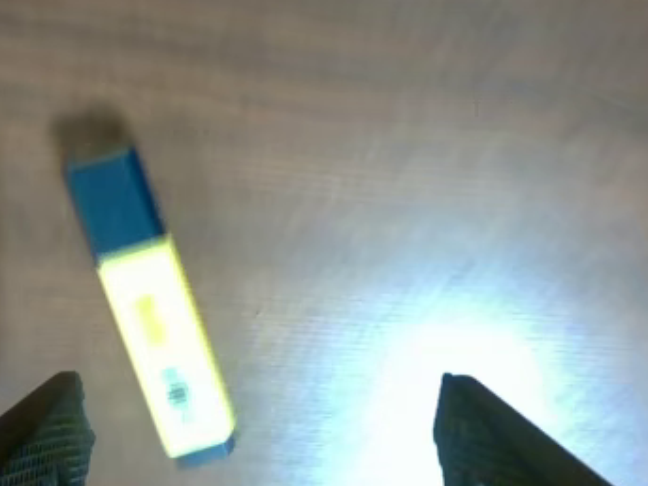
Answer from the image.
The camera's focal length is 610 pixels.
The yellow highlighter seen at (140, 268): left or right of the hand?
Left.

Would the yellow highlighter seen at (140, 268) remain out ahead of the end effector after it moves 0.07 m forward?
Yes.

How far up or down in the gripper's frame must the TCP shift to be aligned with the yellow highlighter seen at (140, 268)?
Down by 0.036 m.

